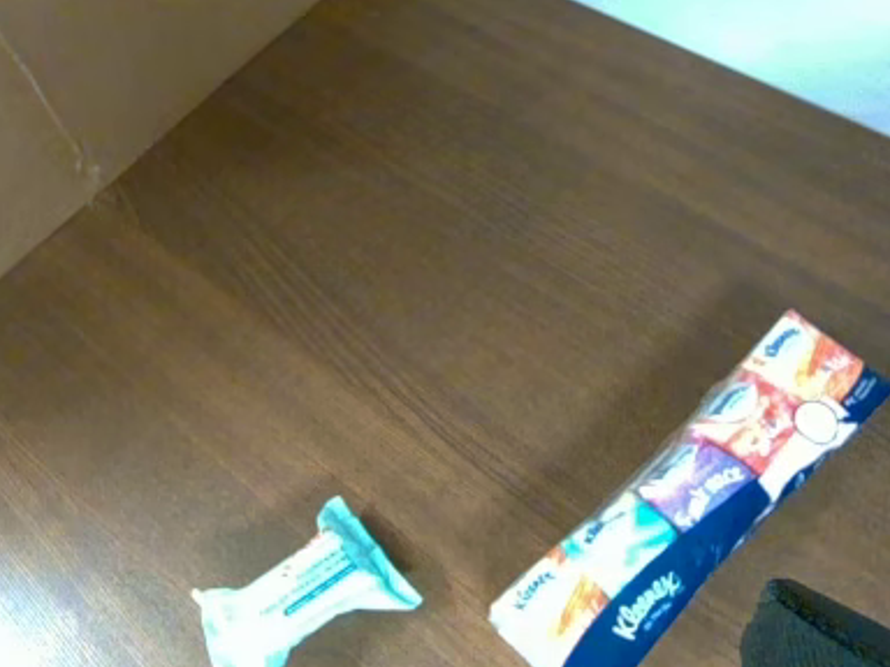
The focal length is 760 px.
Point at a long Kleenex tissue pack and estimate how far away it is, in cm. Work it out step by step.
Location: (594, 603)
Edges: (650, 464), (733, 547)
Apparent size = sqrt((733 - 650)^2 + (547 - 464)^2) = 117 px
Real size: about 6.2 cm
Distance from the camera = focal length * real size / apparent size = 760 * 6.2 / 117 = 40.3 cm
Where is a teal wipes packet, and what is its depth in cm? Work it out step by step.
Location: (337, 577)
Edges: (213, 666), (377, 545)
Apparent size = sqrt((377 - 213)^2 + (666 - 545)^2) = 204 px
Real size: about 11.6 cm
Distance from the camera = focal length * real size / apparent size = 760 * 11.6 / 204 = 43.2 cm
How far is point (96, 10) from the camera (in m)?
0.560
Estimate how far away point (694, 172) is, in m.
0.593
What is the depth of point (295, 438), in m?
0.531
